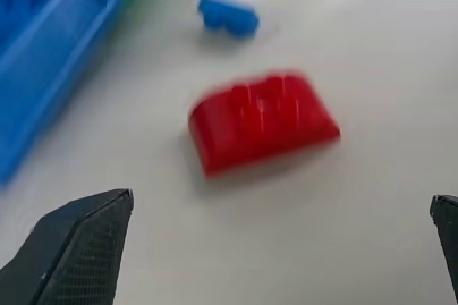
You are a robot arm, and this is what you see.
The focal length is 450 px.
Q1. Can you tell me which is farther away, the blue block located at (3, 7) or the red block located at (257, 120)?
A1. The blue block.

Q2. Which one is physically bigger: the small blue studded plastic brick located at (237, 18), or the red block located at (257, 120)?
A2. The red block.

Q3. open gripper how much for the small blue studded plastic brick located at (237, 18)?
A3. Around 15 millimeters.

